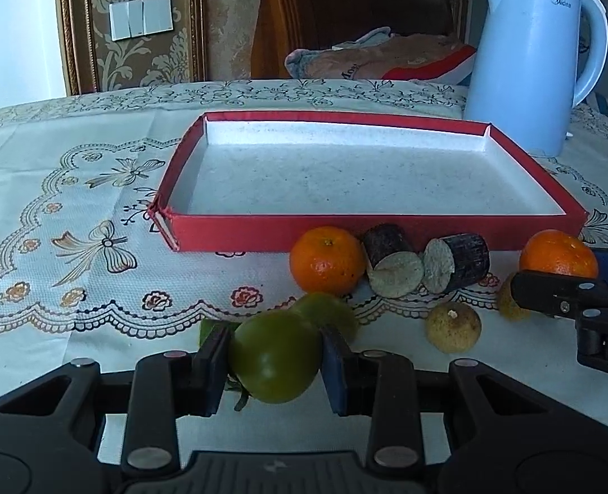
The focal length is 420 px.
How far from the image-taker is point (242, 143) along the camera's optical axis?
0.414 metres

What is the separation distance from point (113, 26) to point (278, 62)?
0.550 metres

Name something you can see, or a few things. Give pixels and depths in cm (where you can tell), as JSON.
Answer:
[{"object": "green citrus fruit", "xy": [273, 355], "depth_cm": 13.3}, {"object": "cushion", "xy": [391, 58]}, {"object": "tray", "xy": [372, 178], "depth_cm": 37.0}]

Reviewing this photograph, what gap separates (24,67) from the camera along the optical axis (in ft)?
2.278

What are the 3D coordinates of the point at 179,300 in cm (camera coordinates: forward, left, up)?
(23.7, 7.2, -3.2)

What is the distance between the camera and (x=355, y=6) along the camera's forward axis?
4.726ft

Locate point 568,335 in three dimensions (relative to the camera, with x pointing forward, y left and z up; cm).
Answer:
(22.4, -16.7, -5.7)

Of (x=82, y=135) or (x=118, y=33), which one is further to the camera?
(x=118, y=33)

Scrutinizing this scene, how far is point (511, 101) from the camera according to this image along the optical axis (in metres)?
0.450

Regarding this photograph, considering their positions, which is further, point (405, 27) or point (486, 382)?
point (405, 27)

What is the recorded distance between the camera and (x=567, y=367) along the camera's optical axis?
0.203 meters

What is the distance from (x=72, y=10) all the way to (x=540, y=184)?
892 millimetres

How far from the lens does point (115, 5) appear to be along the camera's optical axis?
30.07 inches

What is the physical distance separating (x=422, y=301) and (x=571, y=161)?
38.2cm

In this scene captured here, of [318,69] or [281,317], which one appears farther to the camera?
[318,69]

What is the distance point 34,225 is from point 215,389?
0.265m

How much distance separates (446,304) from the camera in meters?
0.214

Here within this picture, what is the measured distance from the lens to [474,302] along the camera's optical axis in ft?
0.815
